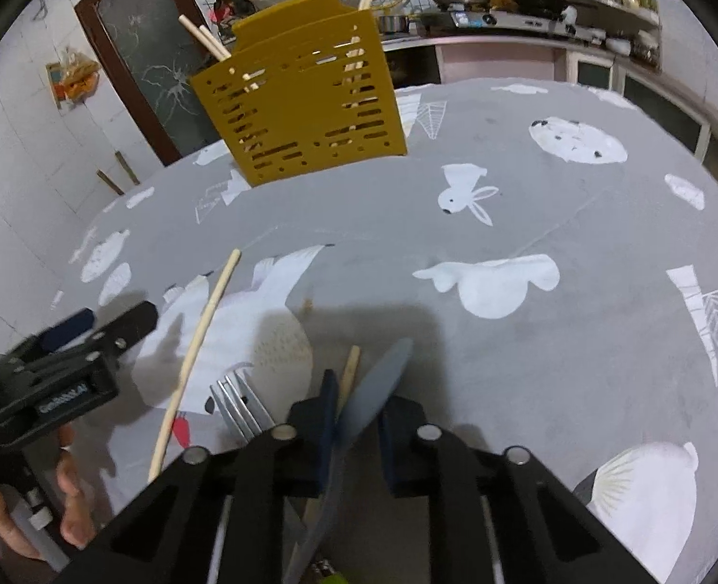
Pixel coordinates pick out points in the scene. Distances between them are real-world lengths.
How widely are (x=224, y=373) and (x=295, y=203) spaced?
0.455 feet

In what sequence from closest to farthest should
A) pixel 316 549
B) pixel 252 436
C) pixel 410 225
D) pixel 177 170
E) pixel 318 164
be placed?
pixel 316 549, pixel 252 436, pixel 410 225, pixel 318 164, pixel 177 170

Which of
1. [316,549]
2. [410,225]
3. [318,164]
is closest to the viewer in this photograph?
[316,549]

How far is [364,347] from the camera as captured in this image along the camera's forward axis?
137 millimetres

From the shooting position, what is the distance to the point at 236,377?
0.470 feet

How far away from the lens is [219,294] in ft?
0.595

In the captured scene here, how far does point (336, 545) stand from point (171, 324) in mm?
180

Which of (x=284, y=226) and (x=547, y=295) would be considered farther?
(x=284, y=226)

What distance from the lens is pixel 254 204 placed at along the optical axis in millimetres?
238

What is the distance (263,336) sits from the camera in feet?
0.507

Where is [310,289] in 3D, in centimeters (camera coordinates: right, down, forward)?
(-2.8, -0.2, 16.5)

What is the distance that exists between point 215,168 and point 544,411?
1.318ft

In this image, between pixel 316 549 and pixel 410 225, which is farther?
pixel 410 225

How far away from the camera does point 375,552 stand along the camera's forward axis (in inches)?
3.21

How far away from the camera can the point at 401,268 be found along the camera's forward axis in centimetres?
15.8

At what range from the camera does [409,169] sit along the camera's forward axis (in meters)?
0.211

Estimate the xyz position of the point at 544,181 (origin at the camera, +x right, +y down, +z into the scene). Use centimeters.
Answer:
(13.3, -8.0, 17.0)

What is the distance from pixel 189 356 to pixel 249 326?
1.86 inches

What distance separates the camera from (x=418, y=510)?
0.089m

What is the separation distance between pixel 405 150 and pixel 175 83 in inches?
63.03

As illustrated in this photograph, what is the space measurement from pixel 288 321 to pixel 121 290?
0.229 m

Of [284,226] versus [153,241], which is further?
[153,241]

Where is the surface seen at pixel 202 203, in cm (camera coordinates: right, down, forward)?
(-16.7, -9.5, 27.4)
